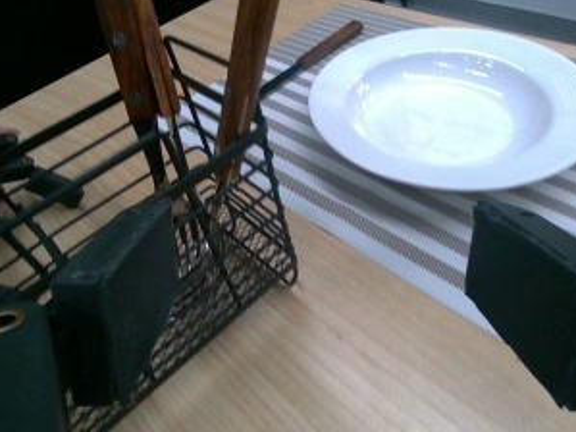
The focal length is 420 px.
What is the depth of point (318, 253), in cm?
28.0
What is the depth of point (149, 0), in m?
0.19
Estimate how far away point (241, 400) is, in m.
0.22
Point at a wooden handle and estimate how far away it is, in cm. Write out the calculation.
Position in the image: (249, 31)
Endpoints: (230, 56), (264, 63)
Span in pixels = √((264 − 230)² + (63 − 56)²) = 35 px
Physical span ≈ 1.2 cm
Depth = focal length × physical span / span in pixels = 420 × 1.2 / 35 = 14.4 cm
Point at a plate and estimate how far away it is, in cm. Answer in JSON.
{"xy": [459, 108], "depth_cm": 35.2}
